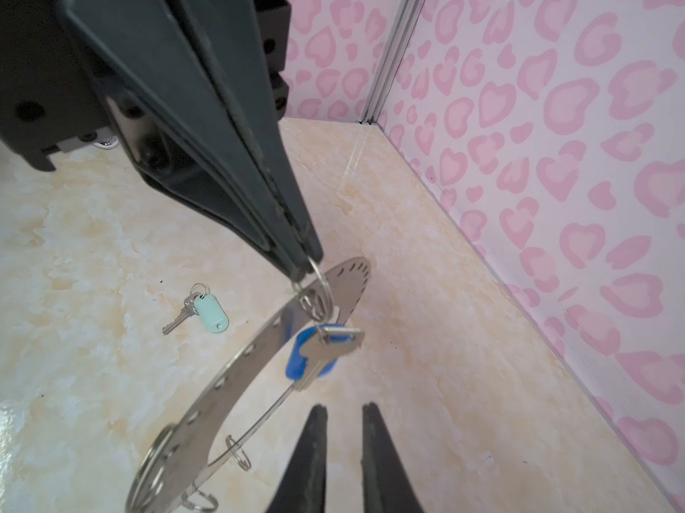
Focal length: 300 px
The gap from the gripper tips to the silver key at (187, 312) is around 11 in.
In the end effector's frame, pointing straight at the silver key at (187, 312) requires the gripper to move down.
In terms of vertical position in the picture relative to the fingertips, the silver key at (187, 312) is further up.
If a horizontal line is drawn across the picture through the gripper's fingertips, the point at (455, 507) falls below it.
